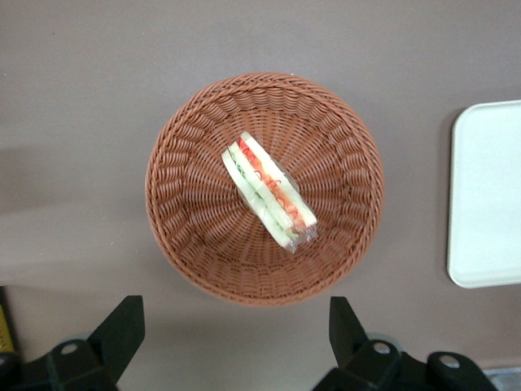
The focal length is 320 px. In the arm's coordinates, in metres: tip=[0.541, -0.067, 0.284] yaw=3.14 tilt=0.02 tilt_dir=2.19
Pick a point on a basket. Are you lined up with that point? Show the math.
Basket: at (208, 234)
Spot straight below the gripper: (250, 199)
Gap right in the image ~ -0.059 m
Gap up in the image ~ -0.047 m
Image right, in the arm's axes = (cos(yaw), sin(yaw)) = (cos(3.14), sin(3.14)) = (-1.000, 0.002)
Image up, in the arm's axes = (-sin(yaw), cos(yaw)) = (-0.002, -1.000)
Move = gap right * image right + gap up * image up = -0.059 * (-1.000, 0.002) + (-0.047) * (-0.002, -1.000) = (0.059, 0.047) m
New position = tip + move = (0.541, -0.067) + (0.059, 0.047) = (0.600, -0.020) m
Length of the move = sqrt(0.059**2 + 0.047**2) = 0.075 m
Lined up (within 0.02 m)? 0.075 >= 0.02, so no
